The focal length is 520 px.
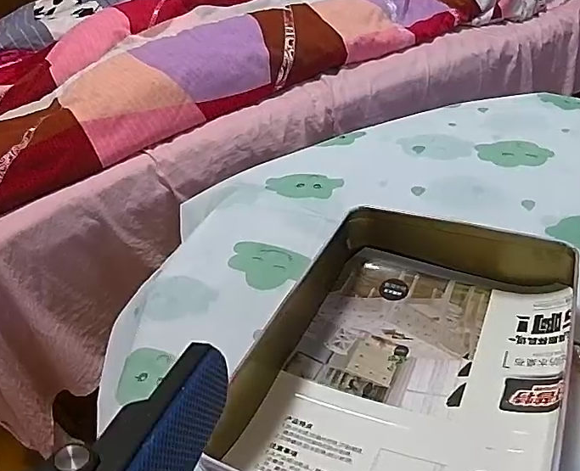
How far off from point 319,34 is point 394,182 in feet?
2.322

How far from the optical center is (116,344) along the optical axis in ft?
1.221

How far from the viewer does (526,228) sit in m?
0.359

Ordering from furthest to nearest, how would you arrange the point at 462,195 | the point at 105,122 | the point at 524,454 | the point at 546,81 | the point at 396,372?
the point at 546,81 > the point at 105,122 > the point at 462,195 > the point at 396,372 > the point at 524,454

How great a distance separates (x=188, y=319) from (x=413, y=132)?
28.3 cm

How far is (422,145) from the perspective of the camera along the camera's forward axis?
1.522 feet

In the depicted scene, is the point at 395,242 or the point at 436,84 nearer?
the point at 395,242

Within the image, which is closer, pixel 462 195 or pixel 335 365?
pixel 335 365

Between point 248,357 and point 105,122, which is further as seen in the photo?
point 105,122

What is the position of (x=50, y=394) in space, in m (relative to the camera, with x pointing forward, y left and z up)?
(0.885, 0.466, -0.294)

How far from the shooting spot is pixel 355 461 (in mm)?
239

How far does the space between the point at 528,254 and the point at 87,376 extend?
2.762ft

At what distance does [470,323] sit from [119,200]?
2.195 ft

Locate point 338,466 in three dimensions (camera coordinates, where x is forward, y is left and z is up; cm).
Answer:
(23.8, -1.9, -11.2)

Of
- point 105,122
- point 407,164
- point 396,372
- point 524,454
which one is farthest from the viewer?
point 105,122

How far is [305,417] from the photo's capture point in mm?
265

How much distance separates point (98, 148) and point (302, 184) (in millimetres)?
533

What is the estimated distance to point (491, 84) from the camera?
1160mm

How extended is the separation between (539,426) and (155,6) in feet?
3.838

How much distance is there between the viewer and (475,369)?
0.271 m

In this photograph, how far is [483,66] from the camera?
3.723 feet

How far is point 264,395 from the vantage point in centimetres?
27.5

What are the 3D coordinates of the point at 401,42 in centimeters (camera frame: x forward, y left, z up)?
(110.8, -23.9, 43.6)
